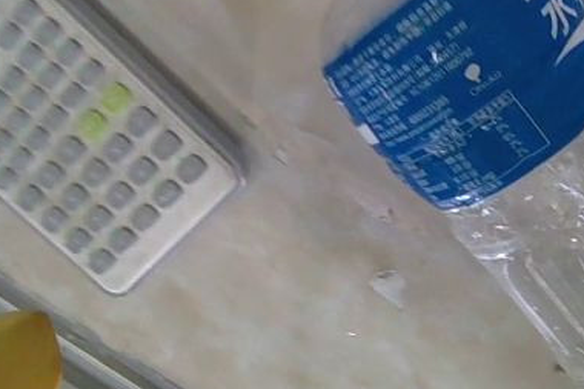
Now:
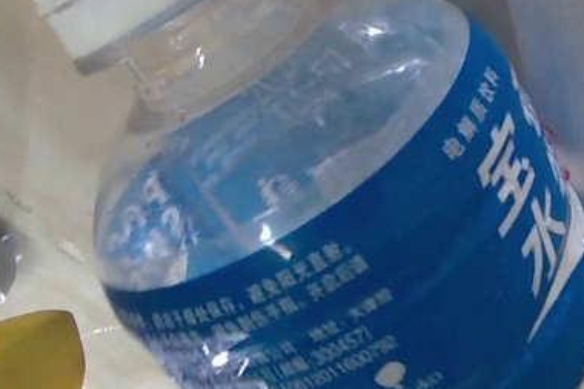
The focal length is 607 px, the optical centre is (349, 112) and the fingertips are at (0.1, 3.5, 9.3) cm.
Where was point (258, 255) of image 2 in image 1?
[400, 10]
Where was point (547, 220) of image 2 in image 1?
[560, 3]
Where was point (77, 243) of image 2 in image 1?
[285, 149]
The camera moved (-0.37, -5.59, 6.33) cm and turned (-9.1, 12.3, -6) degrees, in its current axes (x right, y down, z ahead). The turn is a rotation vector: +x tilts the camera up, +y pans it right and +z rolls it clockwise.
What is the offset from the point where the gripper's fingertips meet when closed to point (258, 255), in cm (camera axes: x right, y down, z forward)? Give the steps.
In image 1: (400, 10)
Lens distortion: small
With the camera's turn undone = (400, 10) rotated by (9.1, -12.3, 6) degrees = (285, -94)
Parallax in y = -94 - 255 = -349 px
Pixels from centre = -94 - 112 = -206 px
Depth = (focal length * move down - pixels from centre * move ahead) / parallax = (607 * (-5.59) - (-206) * 6.33) / (-349) = (-3393.13 - (-1303.98)) / (-349) = -2089.15 / (-349) = 6.0 cm
Right of the camera = (x - centre x) * depth / focal length = (258 - 349) * 6.0 / 607 = -0.9 cm
Down from the camera = (y - centre y) * depth / focal length = (255 - 112) * 6.0 / 607 = 1.4 cm
Offset = (right, down, depth) - fingertips = (-0.9, 1.4, 6.0) - (0.1, 3.5, 9.3) = (-1.0, -2.1, -3.3) cm
Would closing now pinch that exact spot? no
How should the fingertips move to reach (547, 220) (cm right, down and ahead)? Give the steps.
In image 1: (560, 3)
Lens distortion: small
With the camera's turn undone = (560, 3) rotated by (9.1, -12.3, 6) degrees = (442, -76)
Parallax in y = -76 - 220 = -296 px
Pixels from centre = -76 - 112 = -188 px
Depth = (focal length * move down - pixels from centre * move ahead) / parallax = (607 * (-5.59) - (-188) * 6.33) / (-296) = (-3393.13 - (-1190.04)) / (-296) = -2203.09 / (-296) = 7.4 cm
Right of the camera = (x - centre x) * depth / focal length = (547 - 349) * 7.4 / 607 = 2.4 cm
Down from the camera = (y - centre y) * depth / focal length = (220 - 112) * 7.4 / 607 = 1.3 cm
Offset = (right, down, depth) - fingertips = (2.4, 1.3, 7.4) - (0.1, 3.5, 9.3) = (2.3, -2.2, -1.9) cm
Would closing now pinch that exact spot? no
